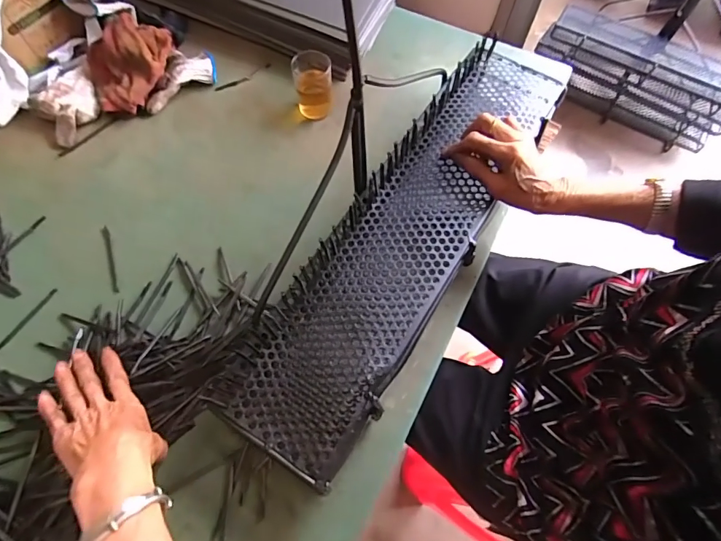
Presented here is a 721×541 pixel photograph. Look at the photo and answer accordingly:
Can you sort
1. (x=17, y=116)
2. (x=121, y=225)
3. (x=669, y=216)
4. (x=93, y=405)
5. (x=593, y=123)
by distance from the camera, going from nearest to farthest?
(x=93, y=405), (x=669, y=216), (x=121, y=225), (x=17, y=116), (x=593, y=123)

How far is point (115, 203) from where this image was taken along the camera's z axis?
2.006ft

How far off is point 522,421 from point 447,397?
9.6cm

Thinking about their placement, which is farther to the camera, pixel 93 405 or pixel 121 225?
pixel 121 225

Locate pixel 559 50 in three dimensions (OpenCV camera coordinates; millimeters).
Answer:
(633, -700, 1333)

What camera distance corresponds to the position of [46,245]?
0.574m

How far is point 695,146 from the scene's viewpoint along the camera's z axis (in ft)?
4.331

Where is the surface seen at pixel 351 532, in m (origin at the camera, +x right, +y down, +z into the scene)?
(-0.009, 0.278, 0.444)

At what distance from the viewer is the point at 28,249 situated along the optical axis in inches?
22.41

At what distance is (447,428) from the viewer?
1.752ft

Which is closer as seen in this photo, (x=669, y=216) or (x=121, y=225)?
(x=669, y=216)

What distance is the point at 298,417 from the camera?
1.371ft

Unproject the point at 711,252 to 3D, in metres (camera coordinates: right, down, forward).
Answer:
(0.401, -0.020, 0.478)

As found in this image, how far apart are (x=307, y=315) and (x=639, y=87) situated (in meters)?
1.411

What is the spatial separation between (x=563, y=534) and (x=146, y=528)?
14.88 inches

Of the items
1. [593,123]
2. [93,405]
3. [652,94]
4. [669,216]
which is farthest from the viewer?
[593,123]

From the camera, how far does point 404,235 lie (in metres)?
0.490

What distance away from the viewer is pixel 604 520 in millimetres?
386

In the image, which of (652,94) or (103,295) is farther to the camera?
(652,94)

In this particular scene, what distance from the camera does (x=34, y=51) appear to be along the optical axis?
0.666 meters

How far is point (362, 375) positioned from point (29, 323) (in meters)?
0.436

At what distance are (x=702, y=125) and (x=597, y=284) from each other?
1.124m

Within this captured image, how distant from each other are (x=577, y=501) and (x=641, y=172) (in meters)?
1.314
